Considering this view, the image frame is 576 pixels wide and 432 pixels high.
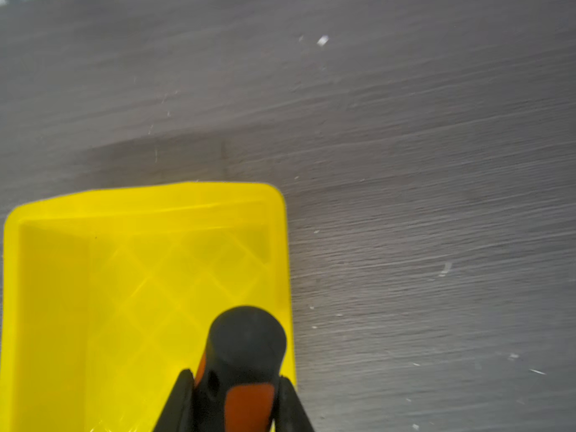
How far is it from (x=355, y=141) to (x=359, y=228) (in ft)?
0.224

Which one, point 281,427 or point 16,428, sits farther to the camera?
point 16,428

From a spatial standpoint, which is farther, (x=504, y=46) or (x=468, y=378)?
(x=504, y=46)

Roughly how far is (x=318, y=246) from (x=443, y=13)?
216 millimetres

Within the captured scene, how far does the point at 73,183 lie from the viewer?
0.238m

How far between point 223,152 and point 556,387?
0.964 feet

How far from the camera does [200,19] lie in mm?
263

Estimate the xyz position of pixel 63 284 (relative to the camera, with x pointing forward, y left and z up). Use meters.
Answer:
(0.185, 0.166, -0.048)

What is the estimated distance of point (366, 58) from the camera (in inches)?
10.15

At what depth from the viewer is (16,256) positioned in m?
0.150

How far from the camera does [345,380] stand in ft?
0.710

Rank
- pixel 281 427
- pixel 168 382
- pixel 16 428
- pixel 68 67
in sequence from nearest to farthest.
pixel 281 427, pixel 16 428, pixel 168 382, pixel 68 67

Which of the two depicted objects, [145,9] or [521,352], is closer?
[521,352]

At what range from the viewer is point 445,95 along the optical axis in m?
0.253

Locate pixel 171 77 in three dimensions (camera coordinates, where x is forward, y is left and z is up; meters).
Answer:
(0.254, 0.110, 0.121)

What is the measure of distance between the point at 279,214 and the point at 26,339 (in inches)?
6.69

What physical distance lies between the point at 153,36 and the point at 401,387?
0.354m

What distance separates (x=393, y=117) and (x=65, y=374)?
0.315m

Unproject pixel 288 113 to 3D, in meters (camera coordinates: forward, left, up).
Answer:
(0.248, 0.002, 0.082)

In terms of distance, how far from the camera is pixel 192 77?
0.253 metres

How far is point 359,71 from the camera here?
25.6 centimetres

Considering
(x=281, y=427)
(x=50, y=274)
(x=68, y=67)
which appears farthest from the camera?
(x=68, y=67)

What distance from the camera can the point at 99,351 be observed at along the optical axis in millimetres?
210
